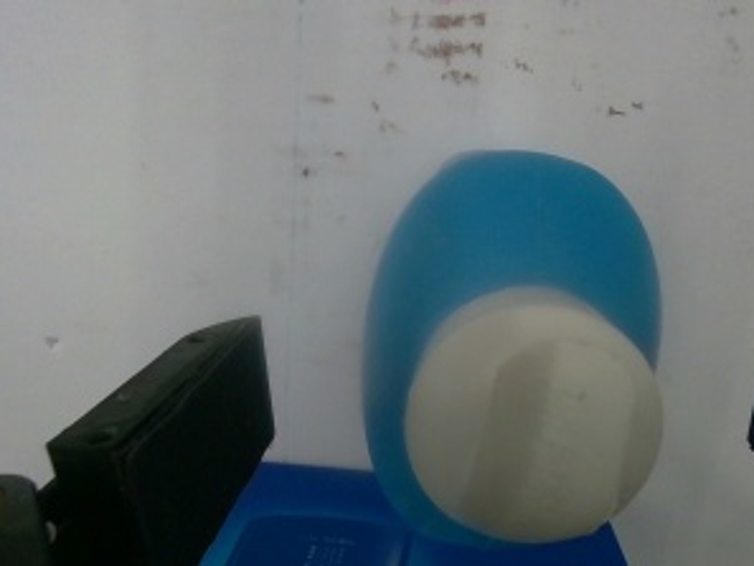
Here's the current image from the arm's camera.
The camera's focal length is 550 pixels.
[request] Check whether the width of the white cap at x=534, y=417 is under 2 cm.
[reply] No
[request] Depth reading at the white cap at x=534, y=417?
[reply] 6.0 cm
